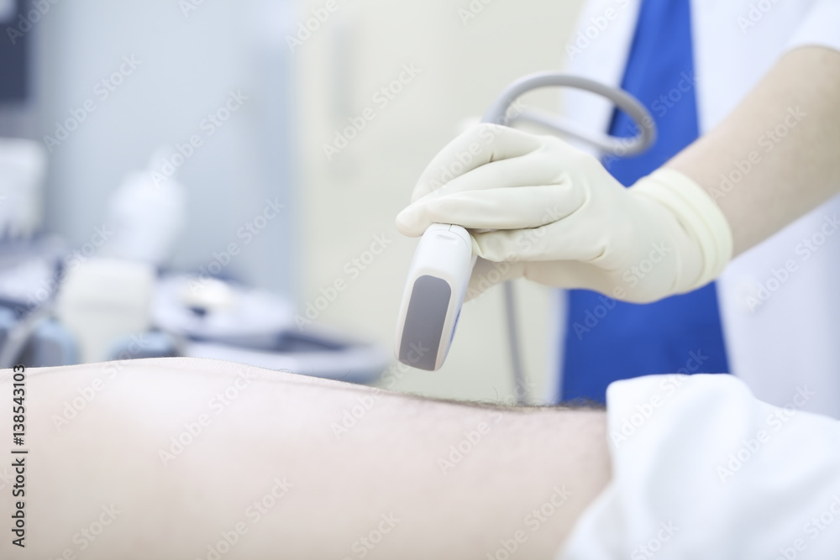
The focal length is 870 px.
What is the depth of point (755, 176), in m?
0.581
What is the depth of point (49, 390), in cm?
39.6
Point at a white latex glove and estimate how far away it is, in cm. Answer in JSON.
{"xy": [568, 217], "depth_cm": 47.9}
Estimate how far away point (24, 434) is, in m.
0.383
